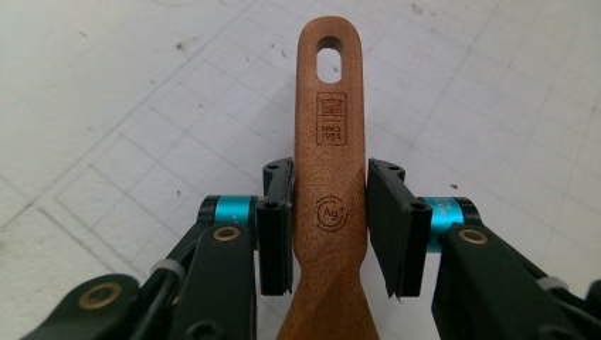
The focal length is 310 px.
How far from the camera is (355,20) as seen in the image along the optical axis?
187 millimetres

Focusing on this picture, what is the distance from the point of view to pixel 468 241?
6.6 centimetres

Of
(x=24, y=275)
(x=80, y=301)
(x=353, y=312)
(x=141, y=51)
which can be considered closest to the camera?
(x=80, y=301)

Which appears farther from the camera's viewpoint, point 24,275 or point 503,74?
point 503,74

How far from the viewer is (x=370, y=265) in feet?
0.40

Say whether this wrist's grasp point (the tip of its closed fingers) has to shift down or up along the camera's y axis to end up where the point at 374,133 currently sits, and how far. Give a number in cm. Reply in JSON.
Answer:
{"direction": "up", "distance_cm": 2.6}

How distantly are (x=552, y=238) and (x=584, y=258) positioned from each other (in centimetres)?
1.4

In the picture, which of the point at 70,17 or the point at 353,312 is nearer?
the point at 353,312

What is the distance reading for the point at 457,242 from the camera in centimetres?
6.6

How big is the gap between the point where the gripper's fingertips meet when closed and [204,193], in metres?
0.06

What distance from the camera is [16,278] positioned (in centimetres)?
12.2

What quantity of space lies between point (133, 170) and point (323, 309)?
10.9cm

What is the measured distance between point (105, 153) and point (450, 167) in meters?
0.17

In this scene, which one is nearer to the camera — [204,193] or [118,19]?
[204,193]

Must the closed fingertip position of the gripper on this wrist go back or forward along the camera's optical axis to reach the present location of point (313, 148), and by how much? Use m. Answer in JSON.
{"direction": "back", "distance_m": 0.019}

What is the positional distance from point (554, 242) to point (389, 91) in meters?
0.10

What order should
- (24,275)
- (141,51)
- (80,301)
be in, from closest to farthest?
(80,301) < (24,275) < (141,51)

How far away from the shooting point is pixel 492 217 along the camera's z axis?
0.454ft

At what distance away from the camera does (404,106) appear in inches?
6.36

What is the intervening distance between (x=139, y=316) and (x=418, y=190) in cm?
12.3

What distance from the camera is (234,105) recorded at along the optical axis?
0.16 meters

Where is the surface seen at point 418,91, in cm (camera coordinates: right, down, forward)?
(6.4, -4.3, 16.6)

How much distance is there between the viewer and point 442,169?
147 mm

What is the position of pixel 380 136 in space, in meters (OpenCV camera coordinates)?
(0.040, -0.017, 0.154)

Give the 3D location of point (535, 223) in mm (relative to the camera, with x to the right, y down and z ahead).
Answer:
(106, 24, 138)

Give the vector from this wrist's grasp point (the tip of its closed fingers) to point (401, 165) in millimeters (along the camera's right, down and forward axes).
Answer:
(39, -10, 34)

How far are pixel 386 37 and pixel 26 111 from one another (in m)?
0.20
